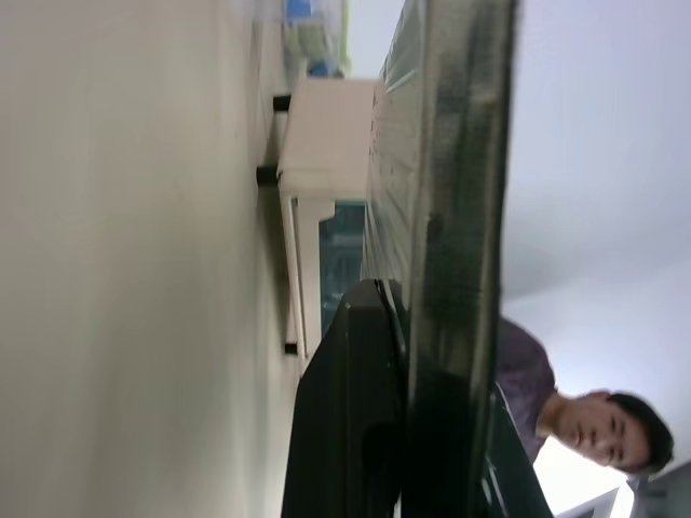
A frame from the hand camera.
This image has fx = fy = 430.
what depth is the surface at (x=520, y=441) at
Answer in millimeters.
64
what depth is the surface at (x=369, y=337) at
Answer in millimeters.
67
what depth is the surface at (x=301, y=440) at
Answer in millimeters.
58
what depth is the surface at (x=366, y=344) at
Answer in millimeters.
65
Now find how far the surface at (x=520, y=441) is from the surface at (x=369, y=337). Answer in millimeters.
28
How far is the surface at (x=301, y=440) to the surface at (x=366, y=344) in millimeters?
17
